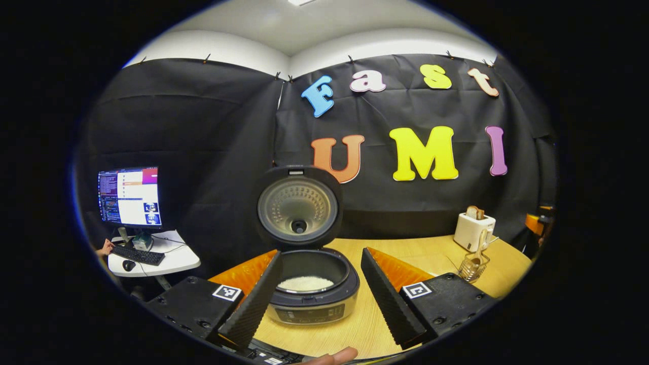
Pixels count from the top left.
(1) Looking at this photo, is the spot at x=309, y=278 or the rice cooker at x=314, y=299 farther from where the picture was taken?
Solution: spot at x=309, y=278
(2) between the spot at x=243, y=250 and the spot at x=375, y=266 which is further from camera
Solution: spot at x=243, y=250
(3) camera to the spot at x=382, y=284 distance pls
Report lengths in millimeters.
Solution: 81
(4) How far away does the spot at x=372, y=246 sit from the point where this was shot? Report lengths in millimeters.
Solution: 667
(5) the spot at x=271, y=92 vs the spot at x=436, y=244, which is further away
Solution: spot at x=271, y=92
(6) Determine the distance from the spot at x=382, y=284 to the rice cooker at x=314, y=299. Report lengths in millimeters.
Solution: 181
